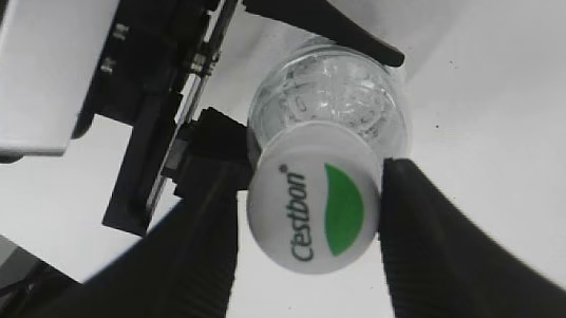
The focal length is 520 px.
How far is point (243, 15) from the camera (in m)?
0.286
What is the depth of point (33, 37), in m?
0.115
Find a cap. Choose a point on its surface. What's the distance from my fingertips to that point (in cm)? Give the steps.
Where the fingertips would meet: at (310, 200), depth ≈ 12.1 cm
Cap: at (315, 212), depth ≈ 11.3 cm
Forward = object depth - fingertip depth = 11.3 - 12.1 = -0.8 cm
Right of the fingertips ≈ 0.1 cm
Down from the fingertips ≈ 0.1 cm
Total distance = √(forward² + right² + down²) = √((-0.8)² + 0.1² + 0.1²) = 0.8 cm
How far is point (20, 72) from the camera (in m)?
0.116
